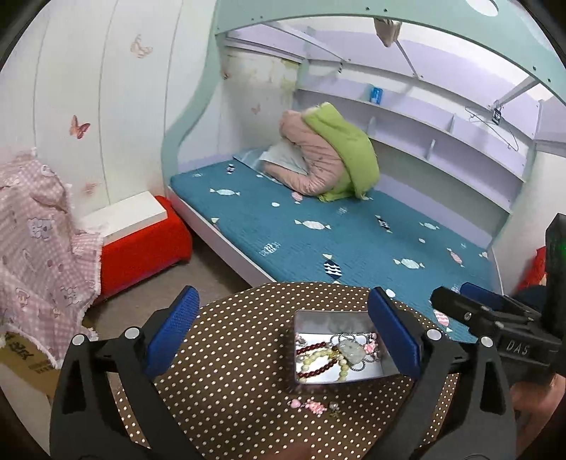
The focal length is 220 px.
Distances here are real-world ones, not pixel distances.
Distance of the spot at x=194, y=104 relative to the spot at x=334, y=408?
=> 56.4 inches
Determine the distance from the spot at x=341, y=353 to the spot at x=404, y=139.
=> 57.6 inches
Is distance camera to the spot at x=290, y=76 smaller than 30 inches?
=> no
In this picture, how far from the camera is the spot at x=404, y=139?
=> 48.7 inches
